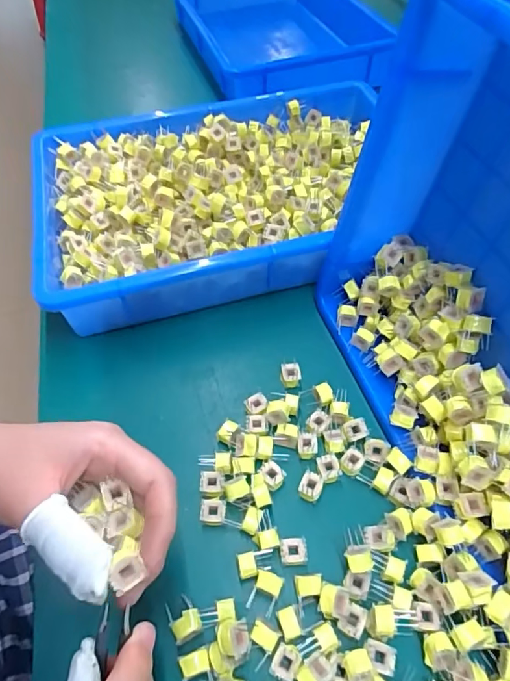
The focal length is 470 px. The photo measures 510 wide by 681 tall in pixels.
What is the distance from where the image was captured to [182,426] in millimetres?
350

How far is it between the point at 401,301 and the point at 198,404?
0.174 metres

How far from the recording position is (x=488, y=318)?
29.3 cm

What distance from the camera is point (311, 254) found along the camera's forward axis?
1.243 feet

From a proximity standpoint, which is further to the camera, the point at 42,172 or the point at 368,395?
the point at 42,172

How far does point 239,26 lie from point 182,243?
608mm

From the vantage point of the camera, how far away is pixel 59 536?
0.703 feet

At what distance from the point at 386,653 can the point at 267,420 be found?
0.508 feet

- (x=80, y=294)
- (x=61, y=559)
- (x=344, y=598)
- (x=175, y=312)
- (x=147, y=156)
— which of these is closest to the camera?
(x=61, y=559)

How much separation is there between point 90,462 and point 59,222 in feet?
0.876

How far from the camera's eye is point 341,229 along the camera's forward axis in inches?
14.49

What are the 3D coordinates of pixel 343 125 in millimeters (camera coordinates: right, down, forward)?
(95, -231, 500)

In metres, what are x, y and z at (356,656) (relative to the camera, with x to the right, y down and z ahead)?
(0.053, 0.165, 0.243)

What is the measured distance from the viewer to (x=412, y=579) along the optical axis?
10.88 inches

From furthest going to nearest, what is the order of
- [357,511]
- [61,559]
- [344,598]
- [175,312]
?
[175,312]
[357,511]
[344,598]
[61,559]

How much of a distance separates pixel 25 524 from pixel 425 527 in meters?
0.223

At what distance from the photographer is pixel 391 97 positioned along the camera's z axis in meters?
0.283

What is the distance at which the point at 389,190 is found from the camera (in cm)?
34.0

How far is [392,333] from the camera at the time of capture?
13.94 inches

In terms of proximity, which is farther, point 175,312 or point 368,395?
point 175,312

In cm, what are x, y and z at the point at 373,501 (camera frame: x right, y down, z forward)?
(8.0, 10.8, 31.3)

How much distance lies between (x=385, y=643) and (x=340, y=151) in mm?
421
